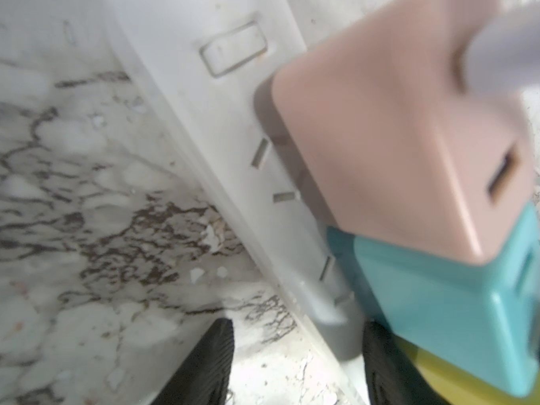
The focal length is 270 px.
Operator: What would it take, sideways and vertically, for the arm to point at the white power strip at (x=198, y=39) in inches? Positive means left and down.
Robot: (1.1, -3.4)
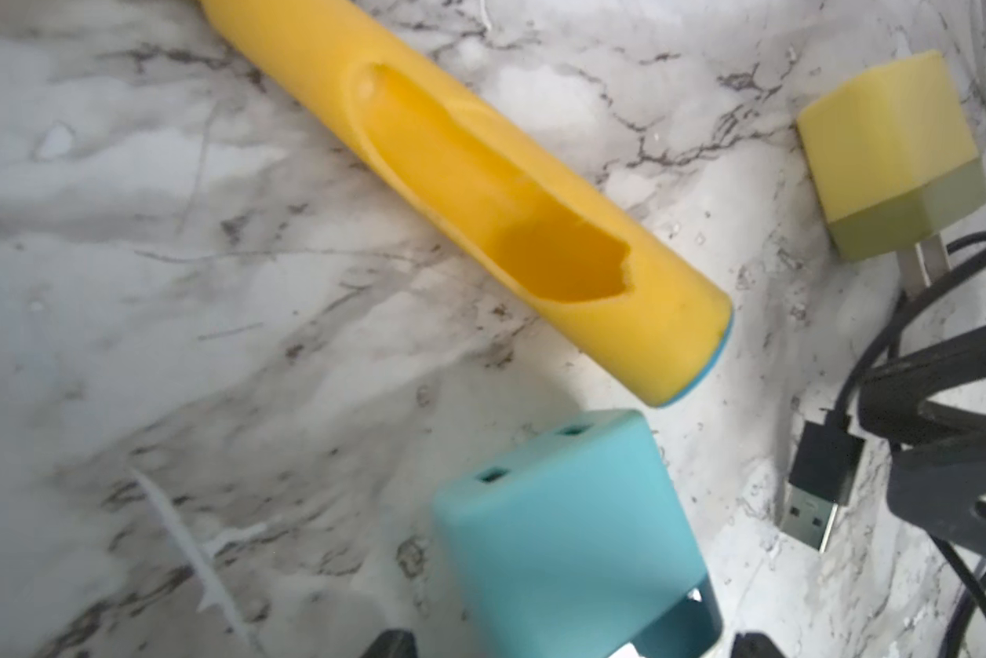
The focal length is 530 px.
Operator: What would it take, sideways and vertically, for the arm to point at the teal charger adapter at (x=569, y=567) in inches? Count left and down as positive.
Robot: (0.0, -0.7)
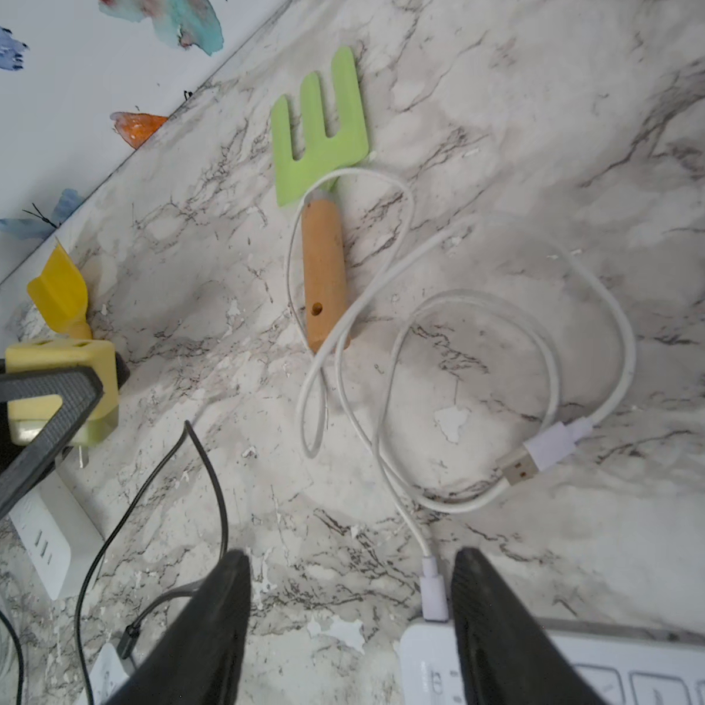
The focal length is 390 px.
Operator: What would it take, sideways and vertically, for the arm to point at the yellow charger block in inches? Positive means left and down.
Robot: (4.6, -0.5)
